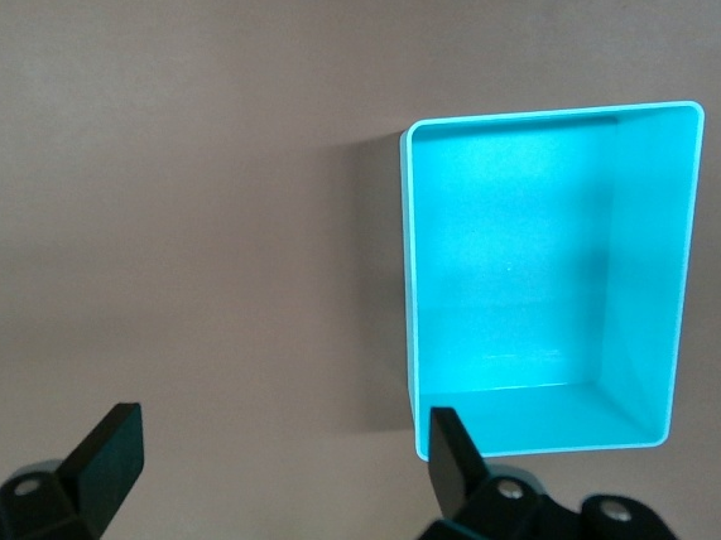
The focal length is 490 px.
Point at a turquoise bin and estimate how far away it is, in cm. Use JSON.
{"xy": [412, 276], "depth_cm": 43.3}
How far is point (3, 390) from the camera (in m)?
0.563
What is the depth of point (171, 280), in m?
0.533
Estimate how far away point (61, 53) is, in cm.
47.9
